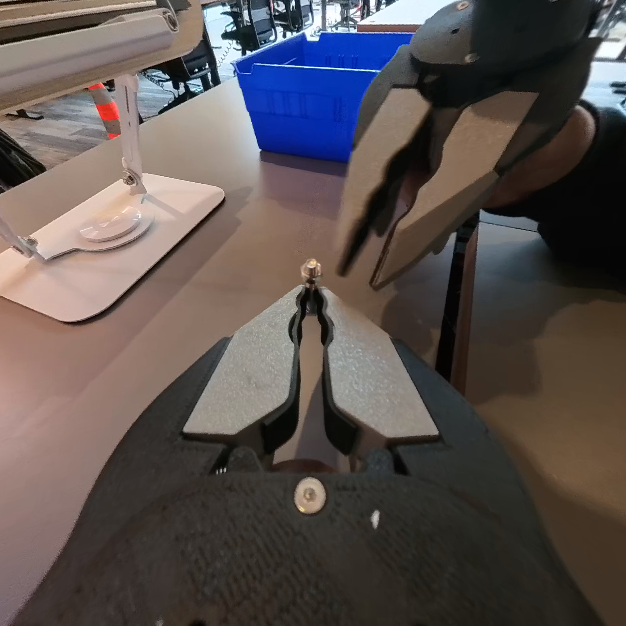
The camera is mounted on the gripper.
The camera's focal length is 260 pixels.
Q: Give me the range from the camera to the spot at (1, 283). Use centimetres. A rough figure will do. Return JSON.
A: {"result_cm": 25}
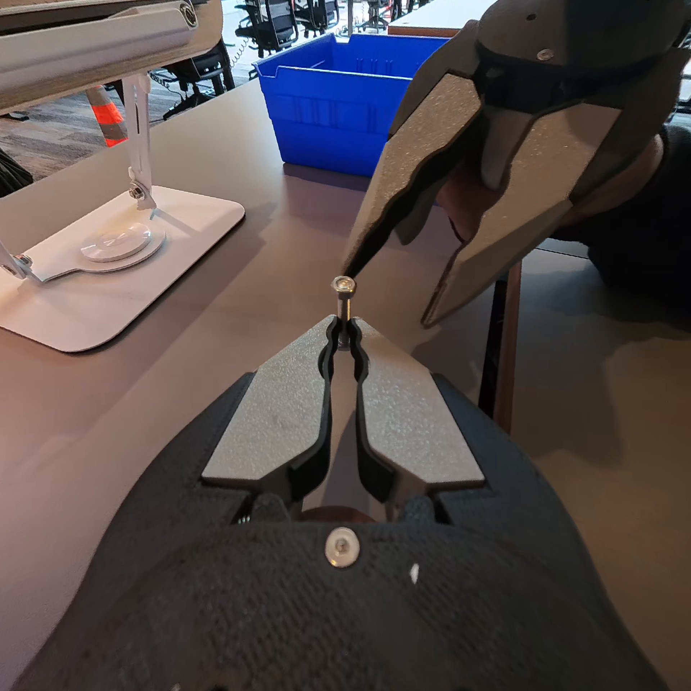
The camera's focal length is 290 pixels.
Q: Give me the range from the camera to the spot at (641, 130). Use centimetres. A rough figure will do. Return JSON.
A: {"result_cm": 10}
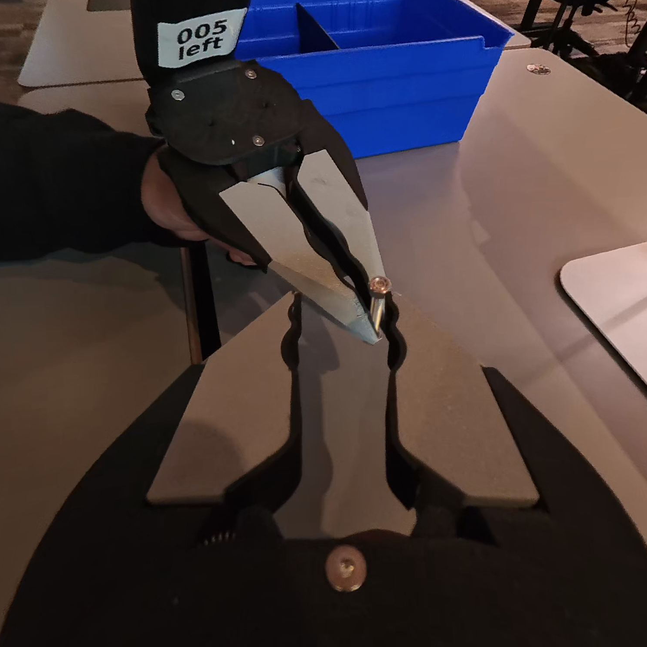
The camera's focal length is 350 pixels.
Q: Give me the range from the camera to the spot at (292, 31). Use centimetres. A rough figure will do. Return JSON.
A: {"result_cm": 43}
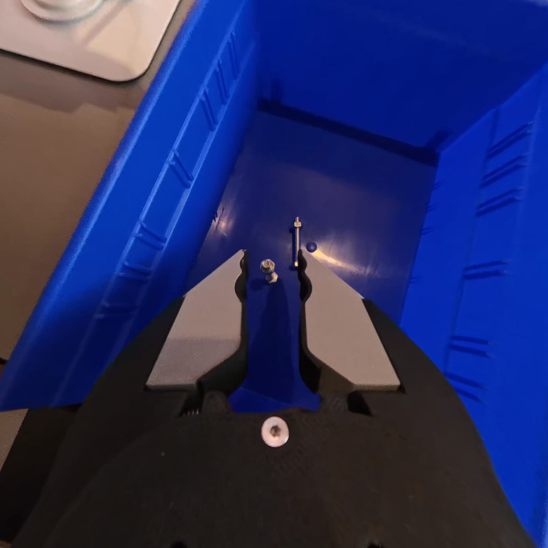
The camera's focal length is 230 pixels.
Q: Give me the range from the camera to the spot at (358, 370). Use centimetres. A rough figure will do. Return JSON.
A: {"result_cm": 7}
